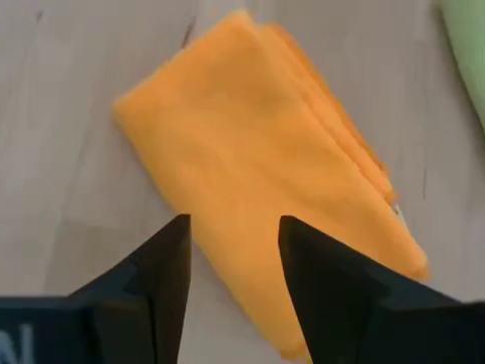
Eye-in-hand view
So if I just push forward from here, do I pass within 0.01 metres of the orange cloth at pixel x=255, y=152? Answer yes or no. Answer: no
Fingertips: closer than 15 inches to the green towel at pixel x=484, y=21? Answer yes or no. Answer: yes
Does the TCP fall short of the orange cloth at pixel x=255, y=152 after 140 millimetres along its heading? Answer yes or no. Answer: no
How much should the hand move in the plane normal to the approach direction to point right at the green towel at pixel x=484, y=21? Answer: right 0.171 metres and up 0.079 metres
